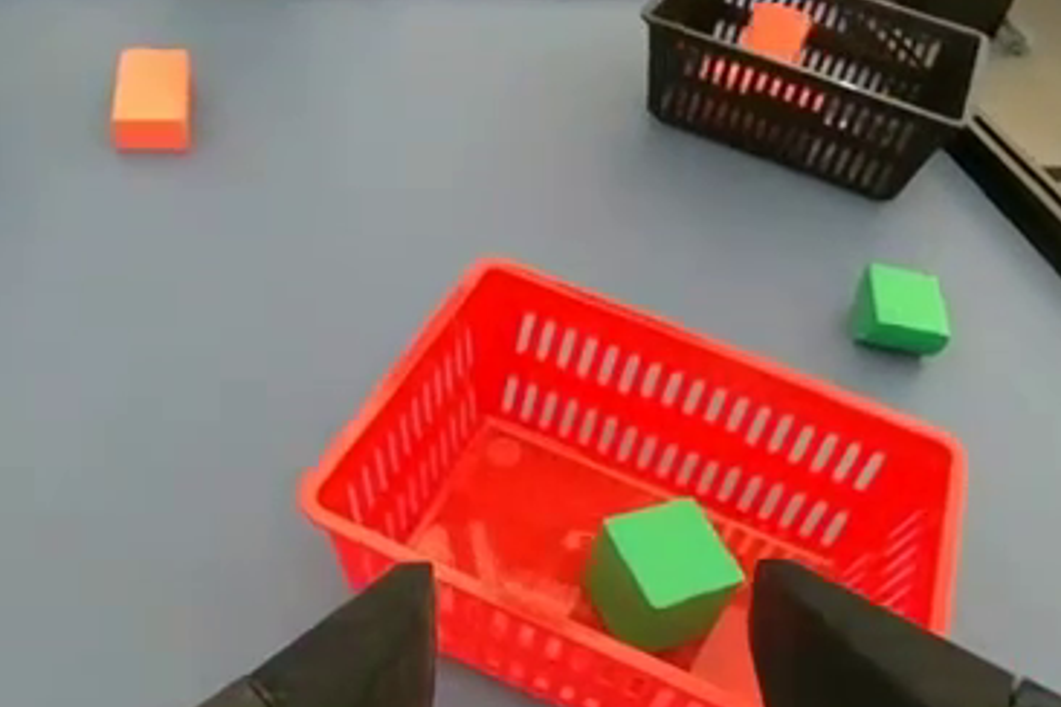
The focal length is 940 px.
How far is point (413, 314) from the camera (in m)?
0.349
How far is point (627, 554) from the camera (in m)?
0.255
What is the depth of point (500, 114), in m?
0.452
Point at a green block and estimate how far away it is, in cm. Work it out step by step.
Pixel: (665, 563)
Edge pixels: (629, 514), (693, 643)
Span in the image = √((693 − 629)² + (643 − 514)²) = 144 px
Actual span ≈ 4.1 cm
Distance = focal length × actual span ÷ span in the image = 940 × 4.1 ÷ 144 = 26.8 cm
